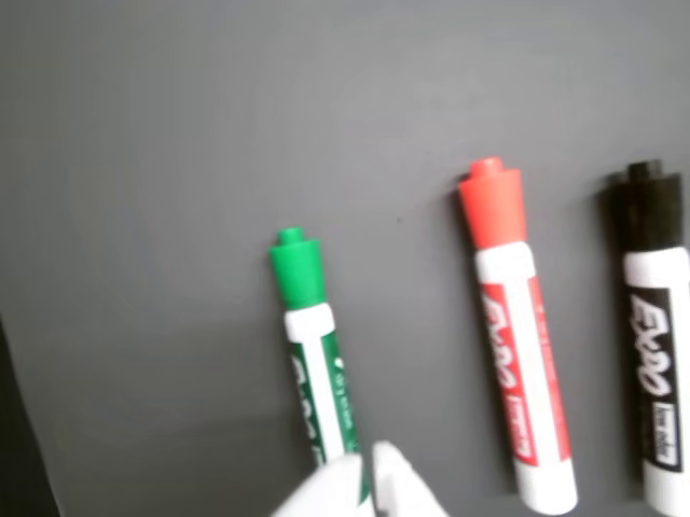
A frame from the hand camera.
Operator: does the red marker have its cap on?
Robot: yes, it's capped
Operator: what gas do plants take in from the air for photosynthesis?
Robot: carbon dioxide
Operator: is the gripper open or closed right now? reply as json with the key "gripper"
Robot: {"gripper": "closed"}
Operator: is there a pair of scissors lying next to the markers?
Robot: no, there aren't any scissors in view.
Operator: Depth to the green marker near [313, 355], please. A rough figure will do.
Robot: Maybe 5 inches.
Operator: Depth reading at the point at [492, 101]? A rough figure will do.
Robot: Looks like 5 inches.
